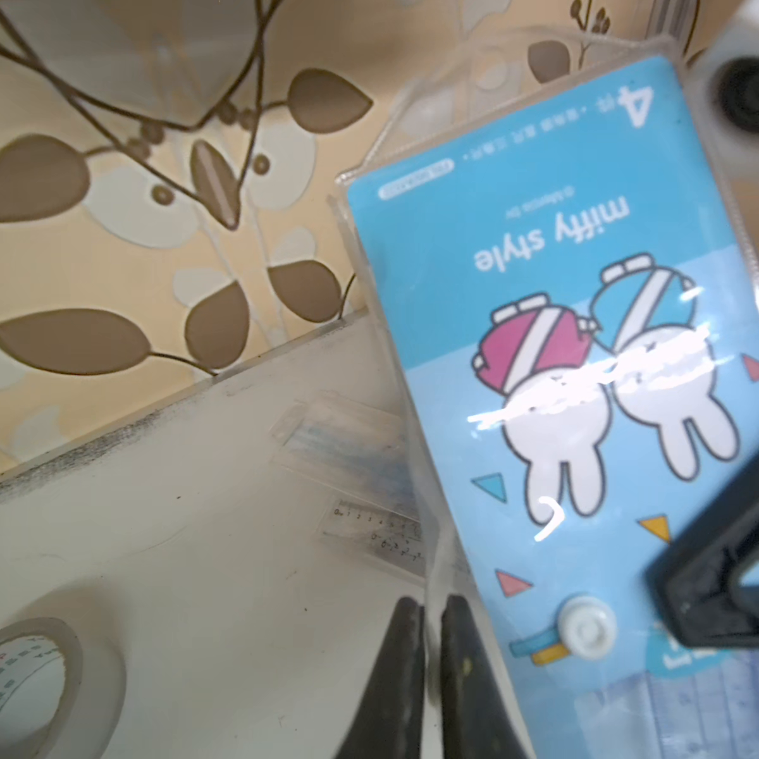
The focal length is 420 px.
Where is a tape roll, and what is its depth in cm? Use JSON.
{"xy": [28, 697], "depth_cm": 28.9}
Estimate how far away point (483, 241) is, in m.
0.093
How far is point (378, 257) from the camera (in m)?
0.095
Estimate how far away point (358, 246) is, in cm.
9.6
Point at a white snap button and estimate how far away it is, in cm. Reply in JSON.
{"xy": [584, 618], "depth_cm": 9.1}
